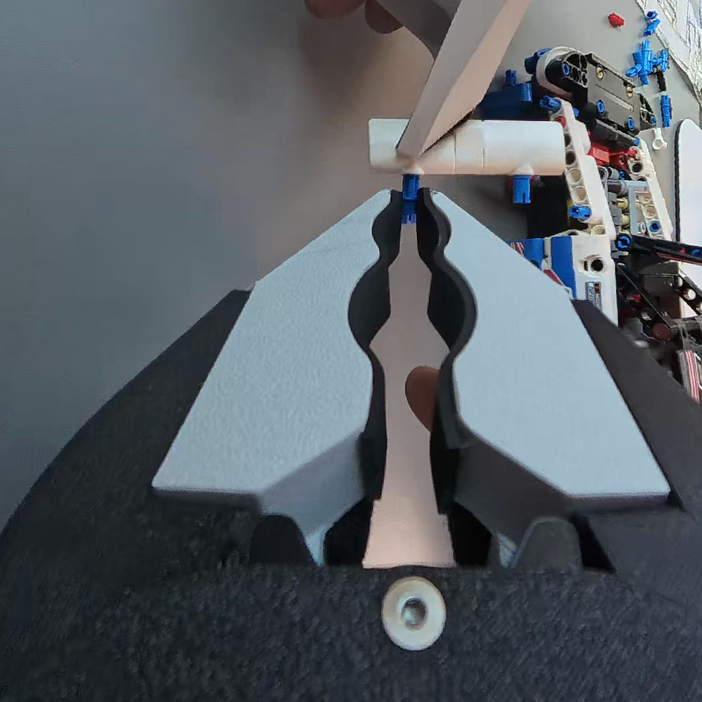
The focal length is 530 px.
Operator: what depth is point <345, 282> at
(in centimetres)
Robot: About 9.8 cm.
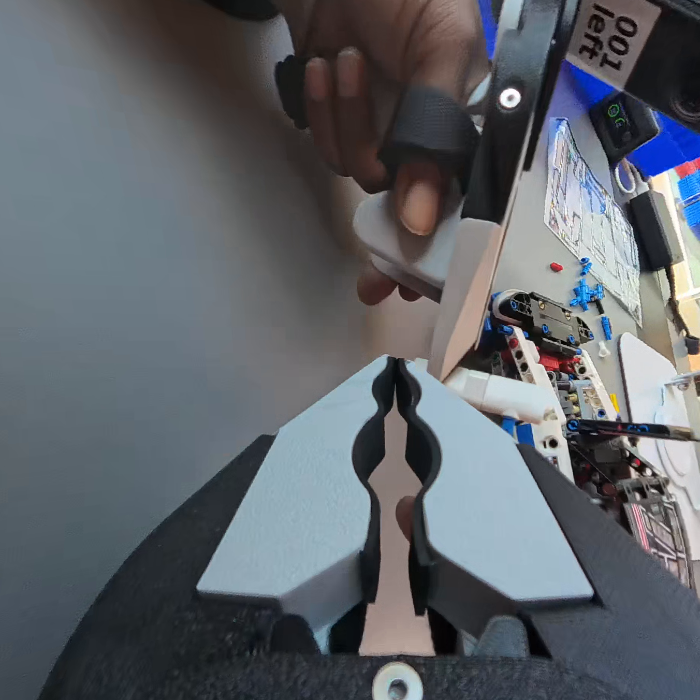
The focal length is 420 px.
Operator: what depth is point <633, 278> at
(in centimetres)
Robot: About 47.4 cm.
